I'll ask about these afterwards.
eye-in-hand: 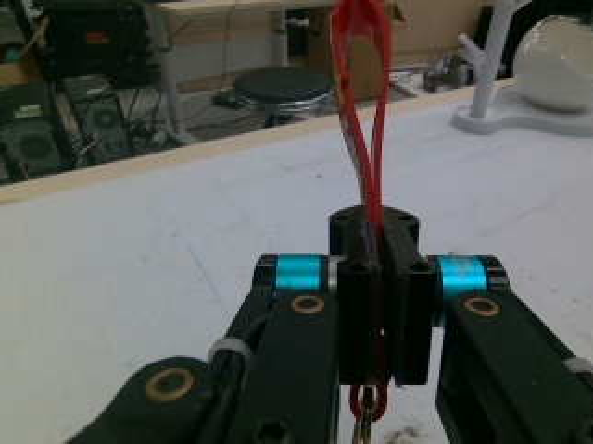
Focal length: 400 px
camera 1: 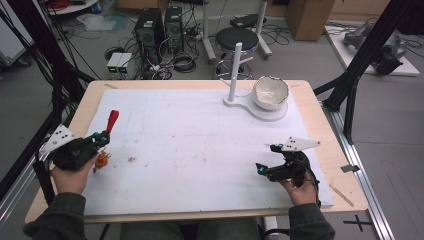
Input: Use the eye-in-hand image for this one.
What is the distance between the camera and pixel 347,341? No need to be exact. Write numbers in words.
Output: Eight centimetres.
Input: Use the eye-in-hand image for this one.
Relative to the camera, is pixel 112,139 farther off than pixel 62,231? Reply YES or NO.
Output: YES.
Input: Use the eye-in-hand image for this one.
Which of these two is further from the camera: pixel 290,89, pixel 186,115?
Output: Pixel 186,115.
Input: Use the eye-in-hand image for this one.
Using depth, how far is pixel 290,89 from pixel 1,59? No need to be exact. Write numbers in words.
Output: One hundred seventy-nine centimetres.
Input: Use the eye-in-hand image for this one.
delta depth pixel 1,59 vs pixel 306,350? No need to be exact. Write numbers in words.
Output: Two hundred nine centimetres.
